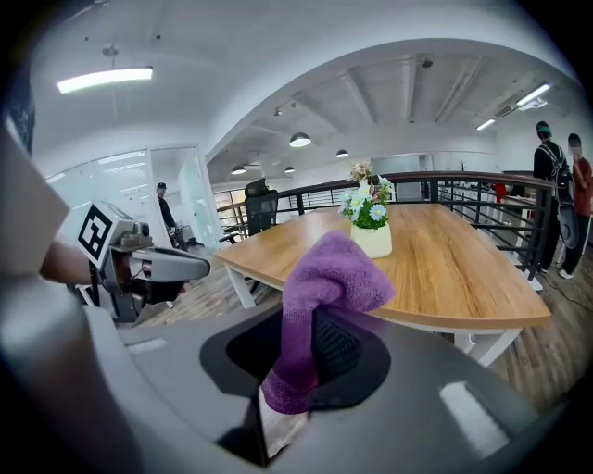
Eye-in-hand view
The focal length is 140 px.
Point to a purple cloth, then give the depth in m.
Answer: (325,279), 0.10 meters
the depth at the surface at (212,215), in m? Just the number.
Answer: 2.66
